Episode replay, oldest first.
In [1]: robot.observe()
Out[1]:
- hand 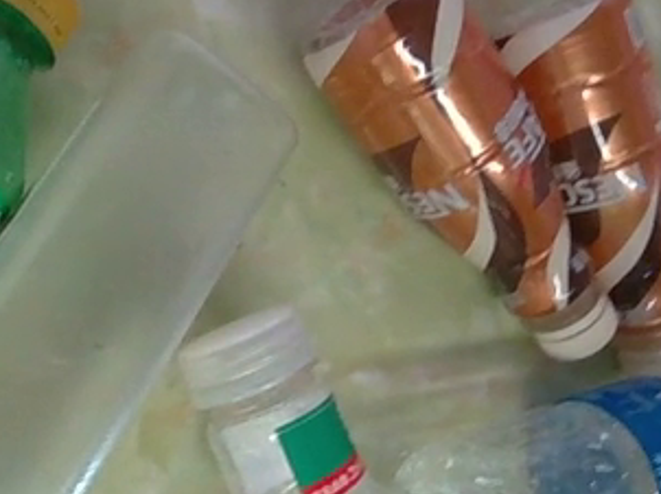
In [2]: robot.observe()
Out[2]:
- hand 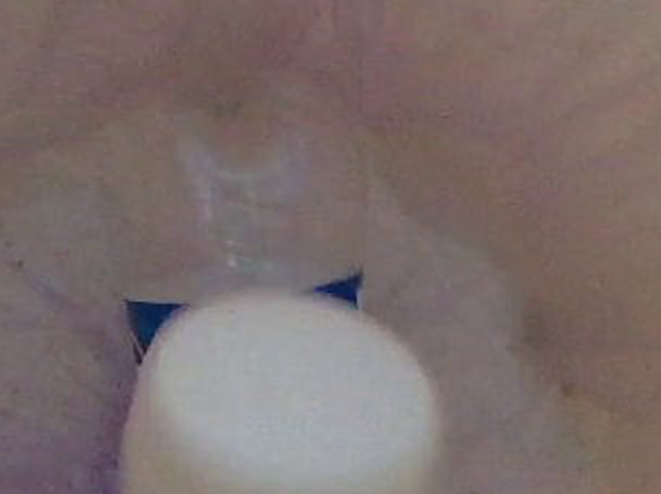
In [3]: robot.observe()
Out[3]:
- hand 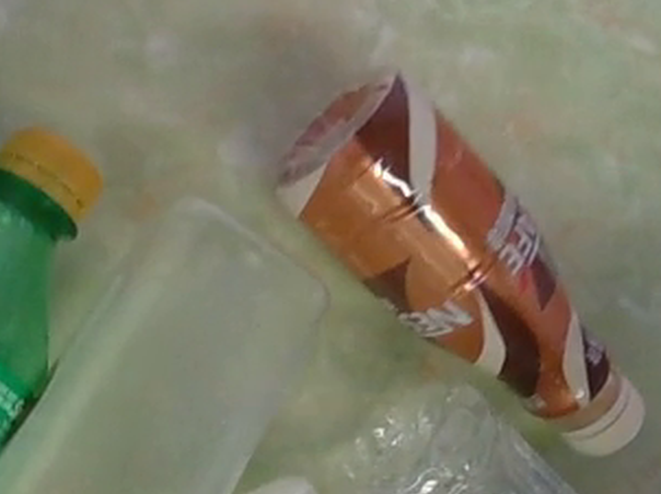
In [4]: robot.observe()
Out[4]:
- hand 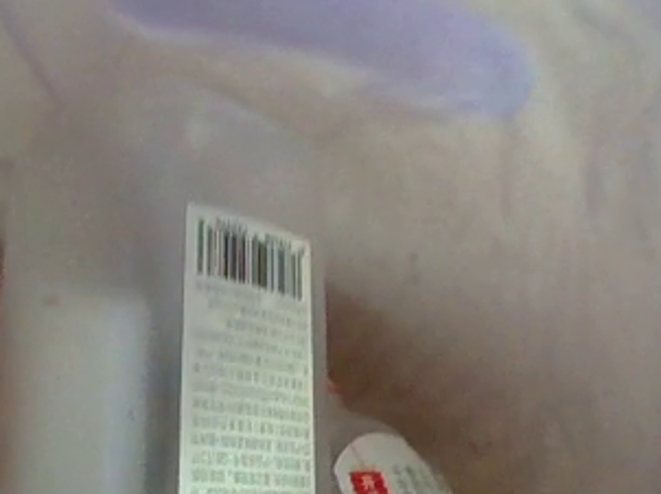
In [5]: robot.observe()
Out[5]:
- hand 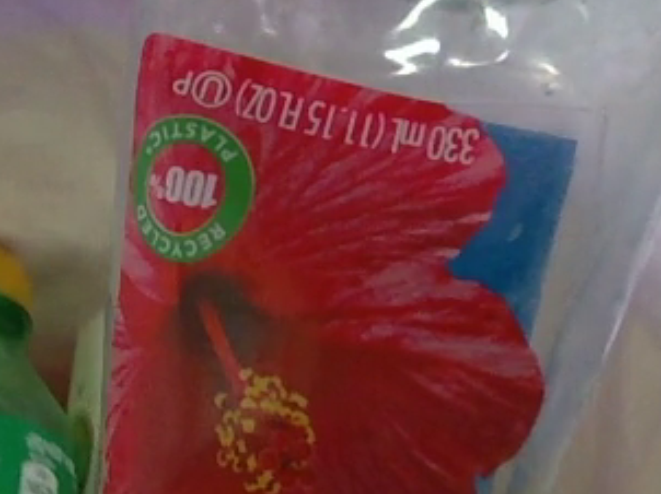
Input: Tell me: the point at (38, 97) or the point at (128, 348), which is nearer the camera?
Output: the point at (128, 348)
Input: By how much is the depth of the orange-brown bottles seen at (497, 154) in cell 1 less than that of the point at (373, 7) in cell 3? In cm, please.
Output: 5.5 cm
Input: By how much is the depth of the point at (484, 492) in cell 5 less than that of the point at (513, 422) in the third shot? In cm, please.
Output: 26.7 cm
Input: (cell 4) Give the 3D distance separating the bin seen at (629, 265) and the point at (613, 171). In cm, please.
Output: 2.1 cm
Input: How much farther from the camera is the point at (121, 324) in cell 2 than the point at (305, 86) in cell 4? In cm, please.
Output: 3.1 cm
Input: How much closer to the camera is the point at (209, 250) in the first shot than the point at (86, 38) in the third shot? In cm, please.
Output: 5.0 cm
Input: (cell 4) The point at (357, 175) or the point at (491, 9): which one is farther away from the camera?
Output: the point at (357, 175)
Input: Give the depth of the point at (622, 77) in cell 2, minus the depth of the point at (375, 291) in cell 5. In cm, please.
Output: 8.3 cm
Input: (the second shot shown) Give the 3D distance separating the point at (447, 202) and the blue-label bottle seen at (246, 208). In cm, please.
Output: 5.1 cm
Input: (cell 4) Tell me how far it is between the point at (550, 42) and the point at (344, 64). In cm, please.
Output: 4.5 cm
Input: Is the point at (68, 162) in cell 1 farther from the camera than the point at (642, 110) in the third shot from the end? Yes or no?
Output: no
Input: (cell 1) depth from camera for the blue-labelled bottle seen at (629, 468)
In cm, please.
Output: 30.7 cm
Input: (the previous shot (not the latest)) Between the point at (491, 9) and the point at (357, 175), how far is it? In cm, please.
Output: 6.3 cm
